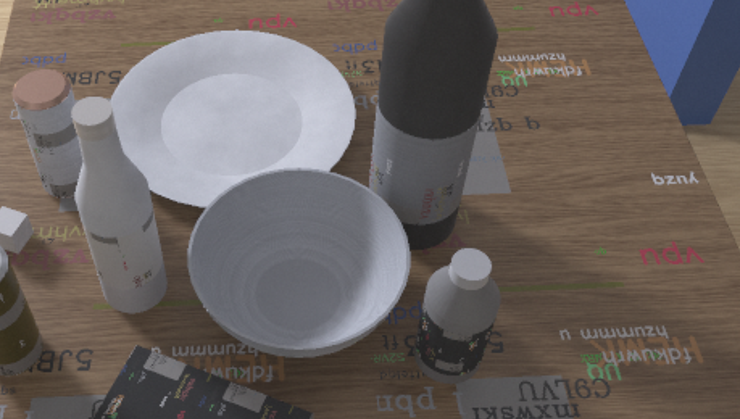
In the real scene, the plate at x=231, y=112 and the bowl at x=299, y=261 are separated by 212mm, point to point.
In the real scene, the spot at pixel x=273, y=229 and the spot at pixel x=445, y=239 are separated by 167mm, point to point.
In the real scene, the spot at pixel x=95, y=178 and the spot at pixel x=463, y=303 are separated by 299mm, point to point.
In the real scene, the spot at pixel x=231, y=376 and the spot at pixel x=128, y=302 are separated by 115mm, point to point.
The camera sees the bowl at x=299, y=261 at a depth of 836mm.
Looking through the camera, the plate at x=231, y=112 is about 953mm away.
